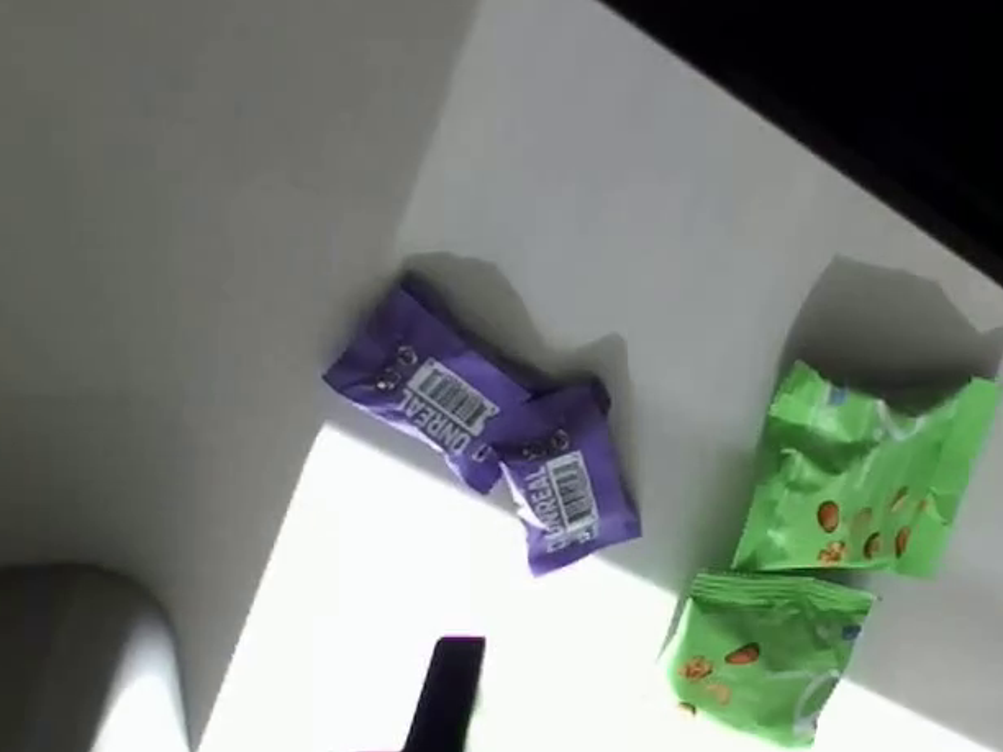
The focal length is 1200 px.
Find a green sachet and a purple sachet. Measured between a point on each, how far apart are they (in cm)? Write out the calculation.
Green sachet: at (862, 462), depth: about 45.8 cm
Purple sachet: at (556, 454), depth: about 43.7 cm
Offset in the image plane: about 11.6 cm
Depth offset = 45.8 - 43.7 = 2.1 cm
Total distance = sqrt(offset in the image plane^2 + depth offset^2) = sqrt(11.6^2 + 2.1^2) = 11.8 cm
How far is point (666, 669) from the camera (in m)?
0.505
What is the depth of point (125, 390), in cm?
40.7
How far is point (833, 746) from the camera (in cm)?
54.8
